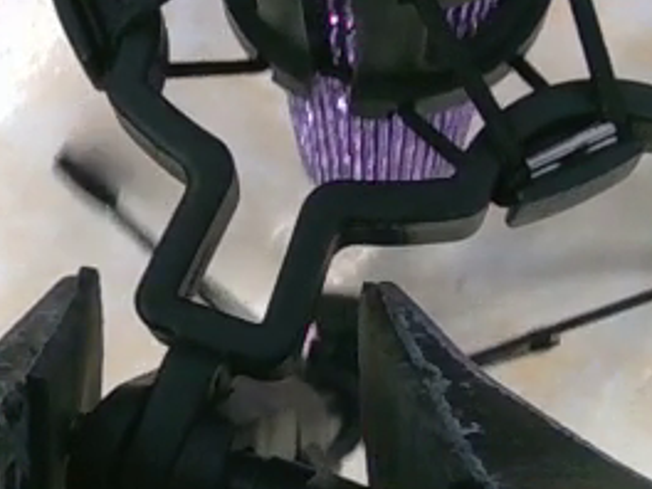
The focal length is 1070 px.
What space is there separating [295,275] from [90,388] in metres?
0.03

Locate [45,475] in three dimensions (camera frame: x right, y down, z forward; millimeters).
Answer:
(-25, 21, 96)

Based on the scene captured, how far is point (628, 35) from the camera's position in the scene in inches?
11.89

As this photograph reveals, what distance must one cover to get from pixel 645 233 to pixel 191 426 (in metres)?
0.22

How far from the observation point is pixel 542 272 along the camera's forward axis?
0.31 meters

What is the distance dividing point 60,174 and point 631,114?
225mm

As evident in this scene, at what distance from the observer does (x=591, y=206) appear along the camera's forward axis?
0.31 metres

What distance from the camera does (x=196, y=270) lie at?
122mm

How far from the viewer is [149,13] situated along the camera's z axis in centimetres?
13.5

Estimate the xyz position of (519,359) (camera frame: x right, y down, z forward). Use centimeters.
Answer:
(5.5, 3.2, 31.4)

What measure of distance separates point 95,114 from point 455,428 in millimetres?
256

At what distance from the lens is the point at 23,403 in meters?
0.10

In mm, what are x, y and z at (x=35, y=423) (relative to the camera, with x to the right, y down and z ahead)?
(-26, 16, 97)

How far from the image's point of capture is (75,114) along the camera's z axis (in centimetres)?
33.1

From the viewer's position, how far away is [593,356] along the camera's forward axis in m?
0.31

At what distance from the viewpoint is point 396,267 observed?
0.32m
